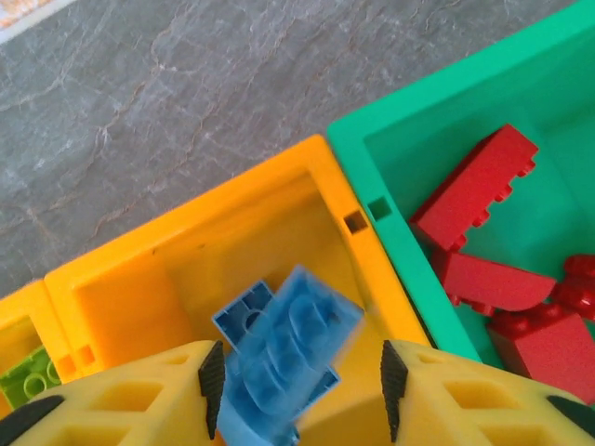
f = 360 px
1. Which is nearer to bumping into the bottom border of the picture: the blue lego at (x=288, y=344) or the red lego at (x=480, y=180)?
the blue lego
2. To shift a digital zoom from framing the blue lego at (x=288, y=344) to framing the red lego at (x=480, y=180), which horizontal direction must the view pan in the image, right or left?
right
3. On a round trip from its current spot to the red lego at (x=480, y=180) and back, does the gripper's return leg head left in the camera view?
yes
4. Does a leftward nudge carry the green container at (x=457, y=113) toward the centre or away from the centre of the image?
toward the centre
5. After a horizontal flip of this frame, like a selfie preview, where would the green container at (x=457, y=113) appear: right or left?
left
